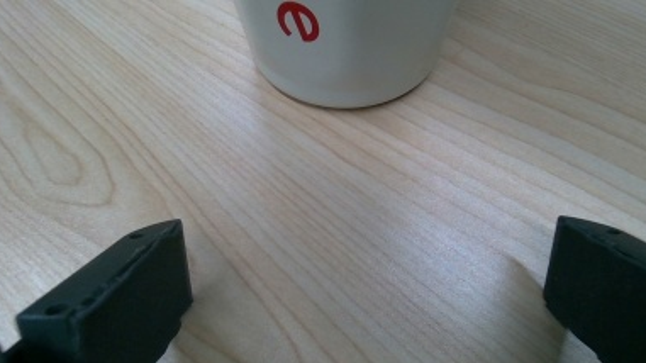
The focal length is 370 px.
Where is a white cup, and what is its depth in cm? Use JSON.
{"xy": [345, 53], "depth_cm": 9.8}
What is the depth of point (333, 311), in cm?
9.2
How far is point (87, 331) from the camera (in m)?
0.051
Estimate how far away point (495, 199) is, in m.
0.106
